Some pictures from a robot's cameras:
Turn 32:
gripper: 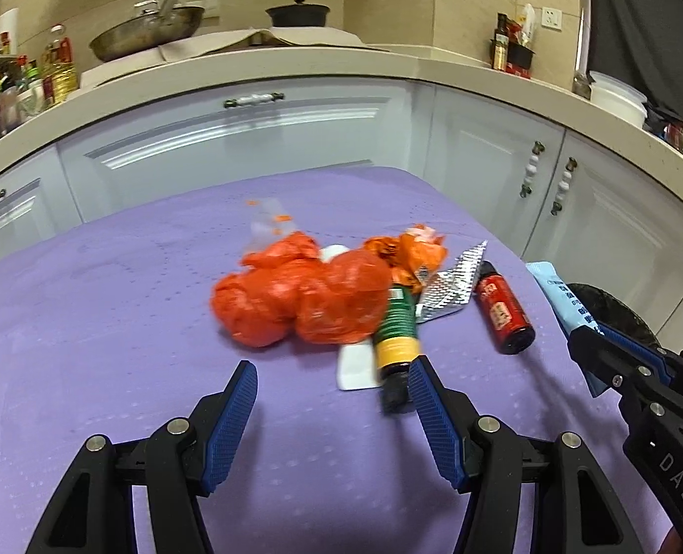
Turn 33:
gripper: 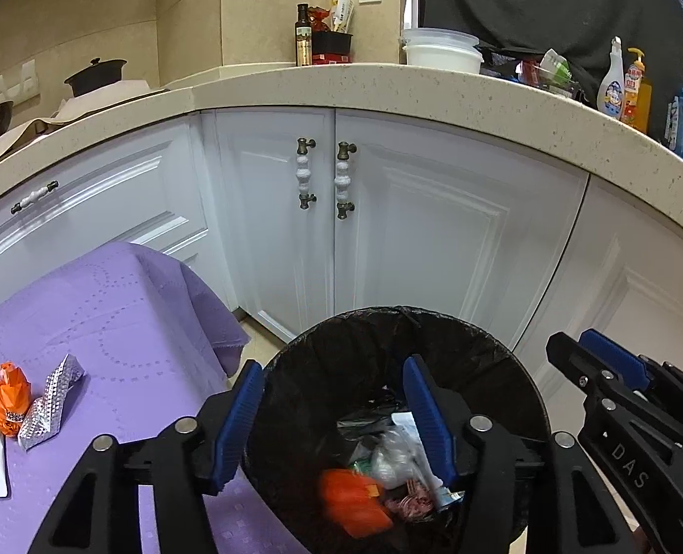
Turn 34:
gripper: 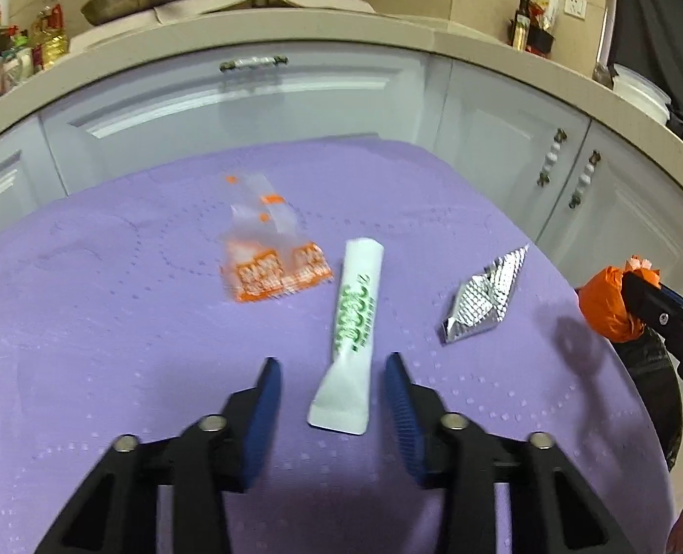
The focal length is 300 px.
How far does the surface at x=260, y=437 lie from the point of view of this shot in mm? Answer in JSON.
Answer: {"estimate_mm": 80}
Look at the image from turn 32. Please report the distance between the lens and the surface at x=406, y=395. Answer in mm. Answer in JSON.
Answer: {"estimate_mm": 131}
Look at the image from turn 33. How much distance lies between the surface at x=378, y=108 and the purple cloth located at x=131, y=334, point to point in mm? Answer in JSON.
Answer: {"estimate_mm": 341}
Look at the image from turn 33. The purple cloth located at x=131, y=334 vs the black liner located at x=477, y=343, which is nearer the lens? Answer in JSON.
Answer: {"estimate": "purple cloth"}
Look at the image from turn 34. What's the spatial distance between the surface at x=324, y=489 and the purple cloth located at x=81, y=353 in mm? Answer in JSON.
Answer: {"estimate_mm": 142}
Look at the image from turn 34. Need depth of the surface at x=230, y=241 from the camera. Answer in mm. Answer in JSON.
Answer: {"estimate_mm": 140}
